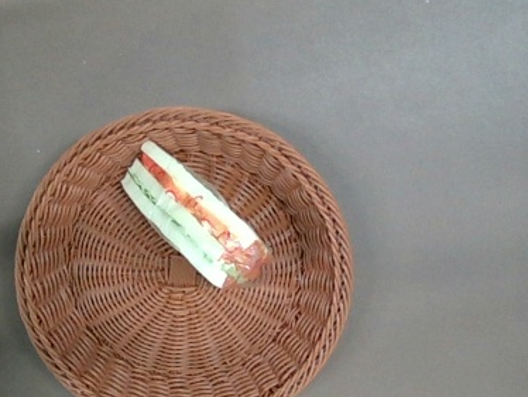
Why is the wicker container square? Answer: It isn't square; the wicker container is round.
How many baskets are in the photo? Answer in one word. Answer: One
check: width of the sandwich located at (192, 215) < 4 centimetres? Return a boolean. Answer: False
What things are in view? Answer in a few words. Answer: A wicker basket and a sandwich-like item
